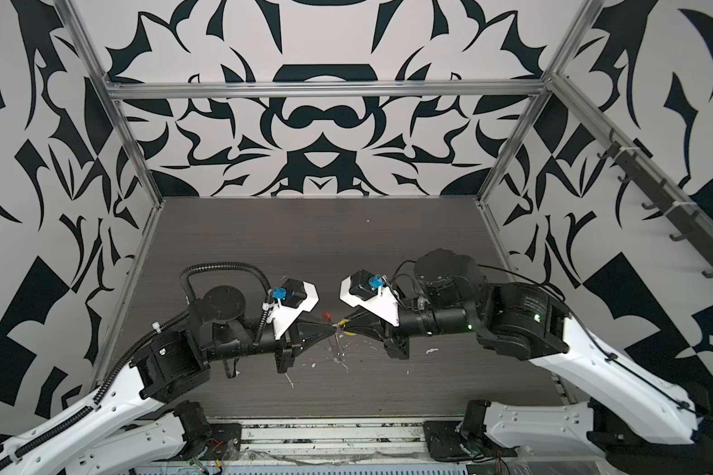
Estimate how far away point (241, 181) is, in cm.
122.2
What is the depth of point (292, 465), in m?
0.724
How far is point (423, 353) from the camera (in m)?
0.877
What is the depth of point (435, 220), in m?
1.202
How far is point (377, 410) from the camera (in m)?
0.794
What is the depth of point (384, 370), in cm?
85.4
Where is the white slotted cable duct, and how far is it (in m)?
(456, 474), 0.714 m
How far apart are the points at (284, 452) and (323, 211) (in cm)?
74.2
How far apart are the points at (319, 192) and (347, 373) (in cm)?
64.6
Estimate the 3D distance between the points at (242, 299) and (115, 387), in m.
0.195
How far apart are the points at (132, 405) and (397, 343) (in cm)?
35.4
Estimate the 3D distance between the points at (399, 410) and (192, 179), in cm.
95.4
